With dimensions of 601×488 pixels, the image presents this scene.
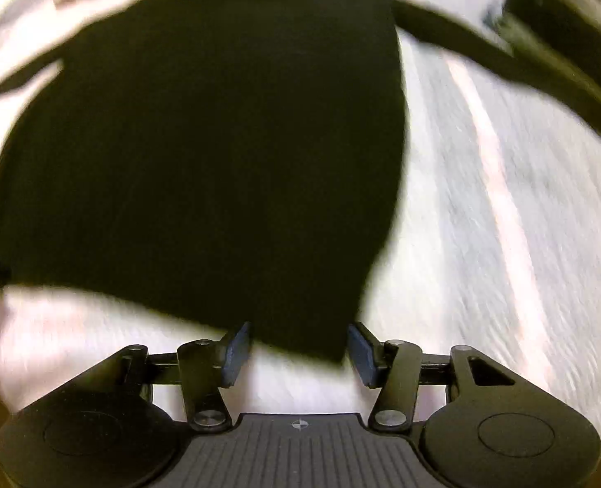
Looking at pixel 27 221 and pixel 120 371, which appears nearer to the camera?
pixel 120 371

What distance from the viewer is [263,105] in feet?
0.69

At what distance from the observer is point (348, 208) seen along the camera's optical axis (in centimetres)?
18.5

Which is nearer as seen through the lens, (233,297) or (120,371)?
(120,371)

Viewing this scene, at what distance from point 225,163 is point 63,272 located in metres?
0.14

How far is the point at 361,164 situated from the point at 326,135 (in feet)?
0.11

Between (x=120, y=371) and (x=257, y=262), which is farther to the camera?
(x=257, y=262)

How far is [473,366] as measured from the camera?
0.08 m

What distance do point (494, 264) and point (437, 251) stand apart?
1.70 inches

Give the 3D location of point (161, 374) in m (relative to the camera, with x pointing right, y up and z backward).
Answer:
(-0.042, -0.040, -0.081)

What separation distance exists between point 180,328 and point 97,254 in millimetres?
79

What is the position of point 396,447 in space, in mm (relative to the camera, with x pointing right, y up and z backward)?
(19, -38, -47)

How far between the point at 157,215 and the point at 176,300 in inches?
2.24

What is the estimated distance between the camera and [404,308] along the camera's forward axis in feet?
0.53

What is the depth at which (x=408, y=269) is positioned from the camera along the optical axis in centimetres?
17.2

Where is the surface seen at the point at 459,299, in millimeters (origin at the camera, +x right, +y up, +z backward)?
(96, -33, -165)

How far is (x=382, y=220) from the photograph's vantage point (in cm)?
18.3

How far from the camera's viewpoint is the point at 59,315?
0.503 feet

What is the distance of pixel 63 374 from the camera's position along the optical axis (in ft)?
0.45

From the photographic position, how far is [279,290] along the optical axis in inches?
6.56

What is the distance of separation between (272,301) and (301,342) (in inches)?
1.09
